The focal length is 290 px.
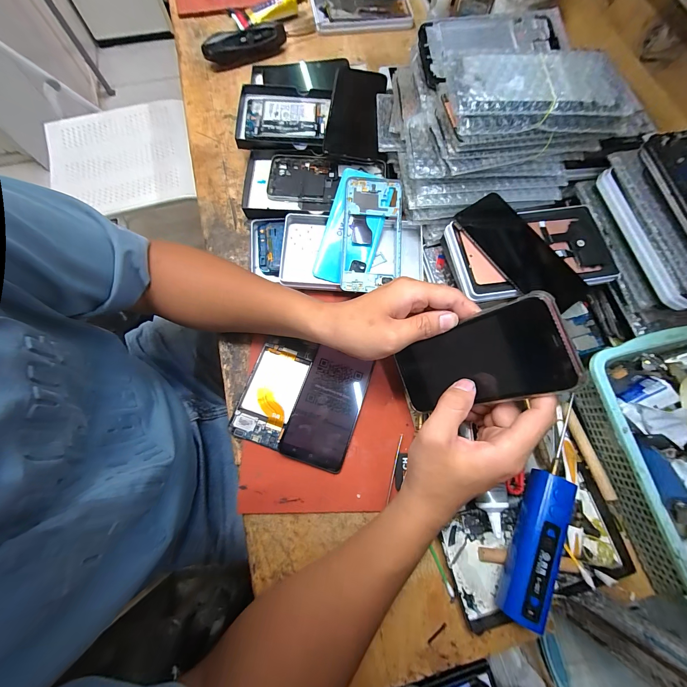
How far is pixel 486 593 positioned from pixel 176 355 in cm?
49.0

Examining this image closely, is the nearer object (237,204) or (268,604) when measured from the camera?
(268,604)

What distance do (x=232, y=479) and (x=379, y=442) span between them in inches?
11.13

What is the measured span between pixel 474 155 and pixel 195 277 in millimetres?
325

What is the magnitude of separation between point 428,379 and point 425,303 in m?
0.084

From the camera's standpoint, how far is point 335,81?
45.7cm

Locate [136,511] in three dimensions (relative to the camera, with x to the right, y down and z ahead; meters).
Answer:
(-0.187, 0.152, 0.263)

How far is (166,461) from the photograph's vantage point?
1.050 feet

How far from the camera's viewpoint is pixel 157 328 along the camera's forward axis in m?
0.458

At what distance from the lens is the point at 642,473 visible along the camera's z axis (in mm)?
263

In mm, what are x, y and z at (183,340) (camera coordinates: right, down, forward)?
(-247, -5, 449)

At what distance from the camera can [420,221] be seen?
380 millimetres

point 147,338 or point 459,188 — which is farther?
point 147,338

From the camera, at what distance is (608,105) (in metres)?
0.272

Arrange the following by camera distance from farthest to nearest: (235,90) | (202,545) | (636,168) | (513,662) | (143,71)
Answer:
(143,71), (235,90), (202,545), (513,662), (636,168)

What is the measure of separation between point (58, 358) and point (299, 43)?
621 mm

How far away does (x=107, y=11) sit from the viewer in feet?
3.907

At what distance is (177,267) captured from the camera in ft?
1.023

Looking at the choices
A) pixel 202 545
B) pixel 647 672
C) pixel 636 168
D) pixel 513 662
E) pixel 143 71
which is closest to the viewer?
pixel 647 672

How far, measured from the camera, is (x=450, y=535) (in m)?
0.306

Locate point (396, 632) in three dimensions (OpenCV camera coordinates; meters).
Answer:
(0.051, 0.280, 0.282)

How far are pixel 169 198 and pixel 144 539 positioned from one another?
77.2 centimetres

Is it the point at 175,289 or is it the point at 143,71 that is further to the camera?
the point at 143,71
